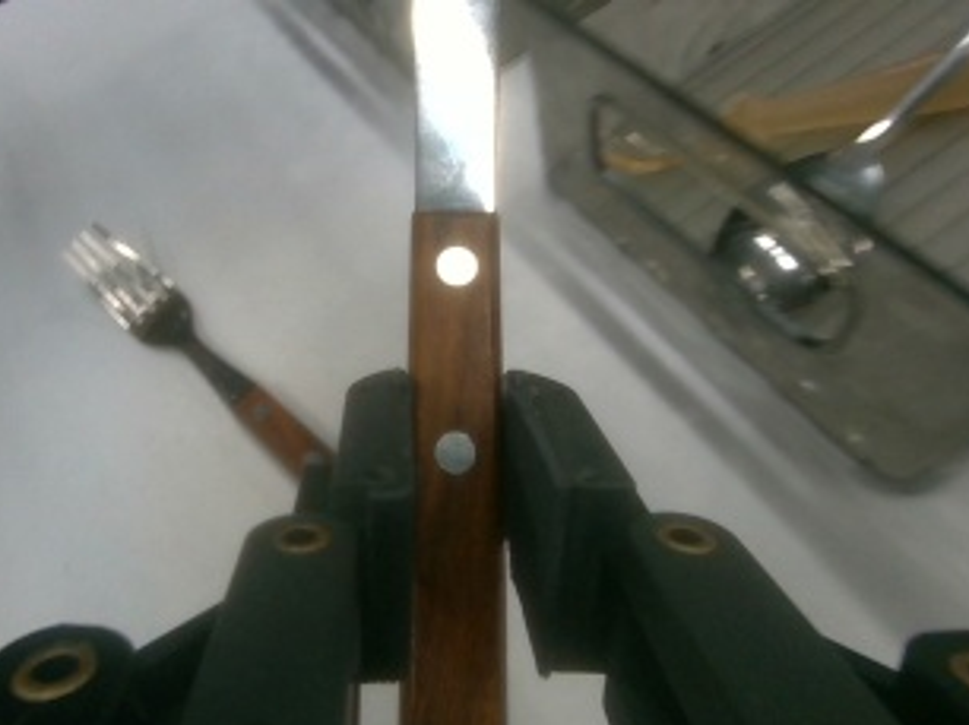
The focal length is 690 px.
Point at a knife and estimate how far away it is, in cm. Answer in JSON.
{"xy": [454, 694], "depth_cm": 8.3}
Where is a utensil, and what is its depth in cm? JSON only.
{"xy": [147, 305], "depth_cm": 26.3}
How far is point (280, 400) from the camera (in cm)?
23.3
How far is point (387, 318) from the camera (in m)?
0.237
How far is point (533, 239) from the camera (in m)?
0.236
